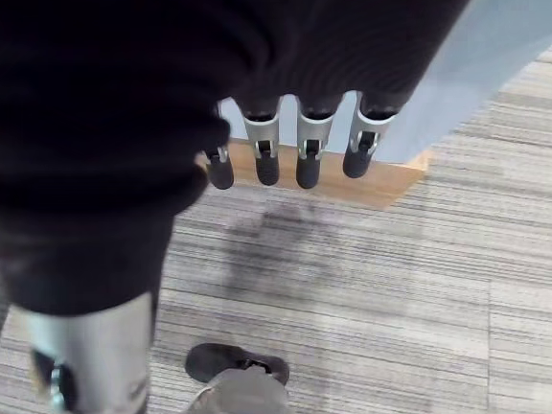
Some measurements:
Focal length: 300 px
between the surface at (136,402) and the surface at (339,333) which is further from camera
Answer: The surface at (339,333)
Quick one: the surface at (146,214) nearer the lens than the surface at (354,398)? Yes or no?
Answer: Yes
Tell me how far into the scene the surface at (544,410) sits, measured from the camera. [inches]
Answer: Around 20.4 inches
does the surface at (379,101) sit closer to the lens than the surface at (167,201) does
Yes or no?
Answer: No
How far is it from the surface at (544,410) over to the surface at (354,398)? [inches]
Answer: Around 13.3 inches
